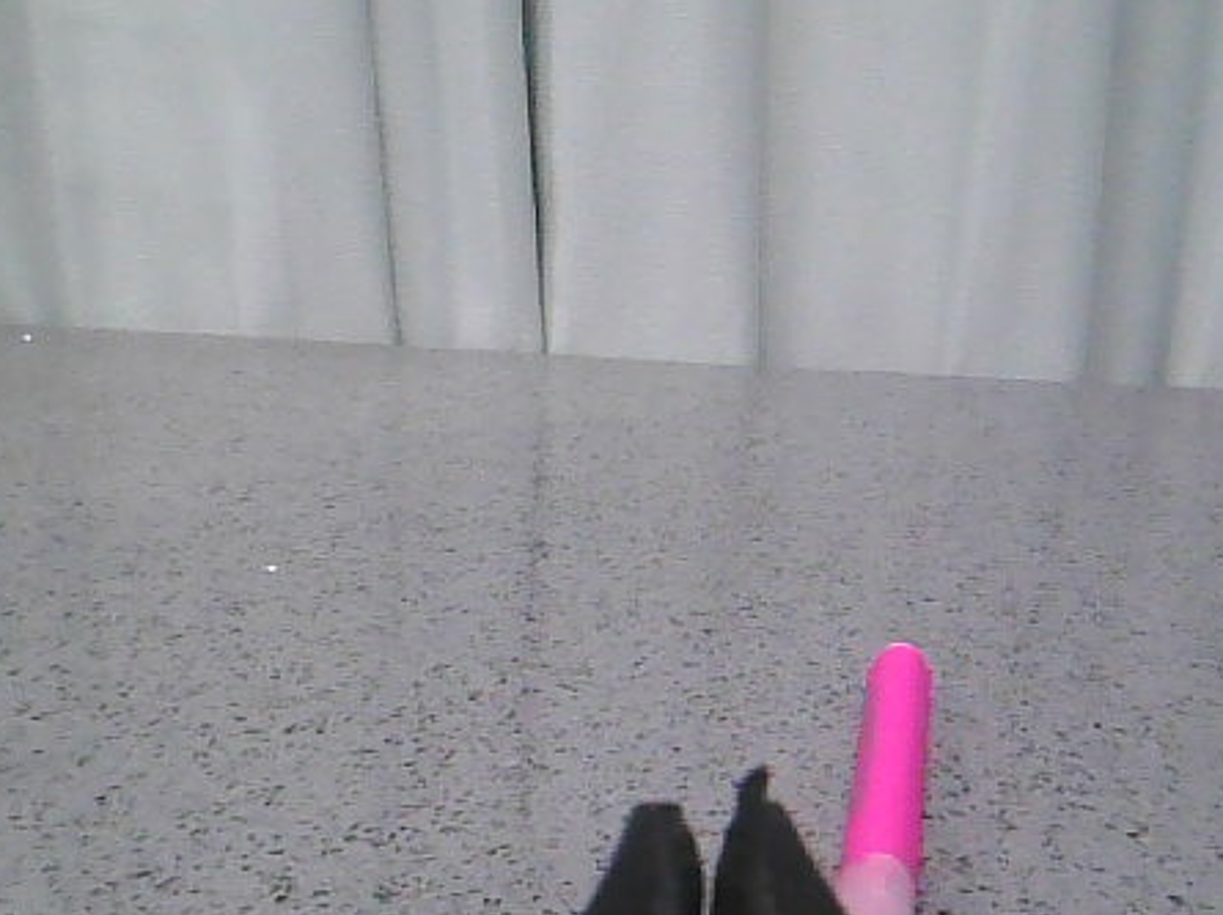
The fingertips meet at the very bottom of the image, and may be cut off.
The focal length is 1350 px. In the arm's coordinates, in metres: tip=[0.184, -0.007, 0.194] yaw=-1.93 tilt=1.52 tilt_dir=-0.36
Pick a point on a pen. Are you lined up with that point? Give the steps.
Pen: pixel (889, 765)
Where the gripper would land if lowered vertically: below the picture
Error right in the picture: about 0.046 m
Error up in the picture: about 0.155 m
Picture right, in the arm's axes = (cos(yaw), sin(yaw)) = (cos(-1.93), sin(-1.93)) = (-0.352, -0.936)
Picture up, in the arm's axes = (-sin(yaw), cos(yaw)) = (0.936, -0.352)
Move = error right * picture right + error up * picture up = 0.046 * (-0.352, -0.936) + 0.155 * (0.936, -0.352) = (0.129, -0.098) m
New position = tip + move = (0.184, -0.007) + (0.129, -0.098) = (0.313, -0.105) m
Distance to move = sqrt(0.129^2 + (-0.098)^2) = 0.162 m
Lined up (within 0.02 m)? 0.162 >= 0.02, so no
